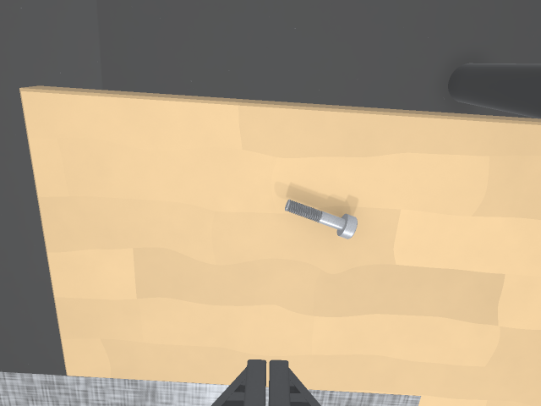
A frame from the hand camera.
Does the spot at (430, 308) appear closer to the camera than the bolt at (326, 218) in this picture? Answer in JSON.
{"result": false}

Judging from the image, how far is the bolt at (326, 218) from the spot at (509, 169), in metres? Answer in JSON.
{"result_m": 0.150}

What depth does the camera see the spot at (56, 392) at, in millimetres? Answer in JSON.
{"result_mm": 372}

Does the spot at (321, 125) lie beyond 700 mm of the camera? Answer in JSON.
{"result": false}

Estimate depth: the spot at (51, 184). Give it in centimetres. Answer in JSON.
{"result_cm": 29.6}

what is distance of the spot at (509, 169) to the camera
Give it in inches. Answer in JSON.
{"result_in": 11.6}

